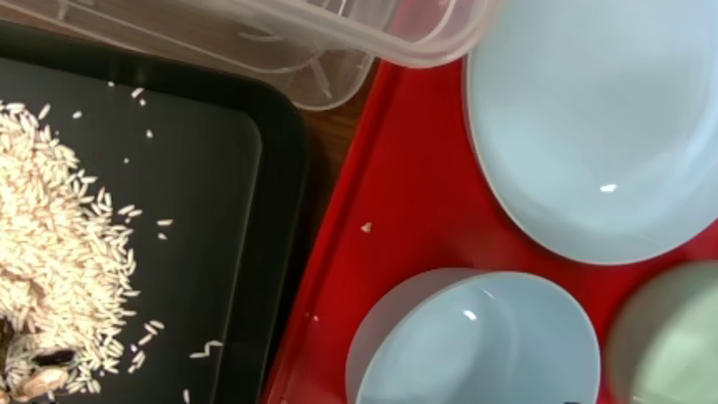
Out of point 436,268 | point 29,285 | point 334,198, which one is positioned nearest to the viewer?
point 29,285

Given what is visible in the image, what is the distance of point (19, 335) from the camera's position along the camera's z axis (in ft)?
0.65

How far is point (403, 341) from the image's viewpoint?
26.2cm

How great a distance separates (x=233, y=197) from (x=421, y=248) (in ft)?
0.30

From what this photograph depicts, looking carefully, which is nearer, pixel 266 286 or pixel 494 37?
pixel 266 286

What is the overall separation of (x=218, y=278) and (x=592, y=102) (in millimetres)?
196

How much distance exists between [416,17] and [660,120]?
0.488ft

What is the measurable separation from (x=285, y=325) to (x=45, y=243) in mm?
104

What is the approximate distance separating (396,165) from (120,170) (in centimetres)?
11.8

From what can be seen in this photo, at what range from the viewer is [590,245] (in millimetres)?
276

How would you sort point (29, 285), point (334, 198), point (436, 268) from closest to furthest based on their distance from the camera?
point (29, 285) < point (334, 198) < point (436, 268)

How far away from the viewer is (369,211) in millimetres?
247

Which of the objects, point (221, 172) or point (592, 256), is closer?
point (221, 172)

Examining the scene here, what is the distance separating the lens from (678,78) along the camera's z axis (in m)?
0.29

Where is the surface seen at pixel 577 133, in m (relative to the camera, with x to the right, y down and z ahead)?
(0.105, -0.033, 0.273)

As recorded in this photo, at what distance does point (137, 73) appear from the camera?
191mm

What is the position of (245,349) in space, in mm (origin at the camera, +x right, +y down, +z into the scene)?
(-48, 62, 220)

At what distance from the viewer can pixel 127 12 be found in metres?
0.20

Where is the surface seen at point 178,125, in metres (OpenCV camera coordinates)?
(-0.072, -0.030, 0.212)

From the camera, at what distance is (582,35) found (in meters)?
0.27

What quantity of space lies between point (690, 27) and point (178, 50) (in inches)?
9.70

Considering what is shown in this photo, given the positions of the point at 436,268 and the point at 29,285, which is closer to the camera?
the point at 29,285

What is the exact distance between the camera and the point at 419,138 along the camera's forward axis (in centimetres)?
24.9
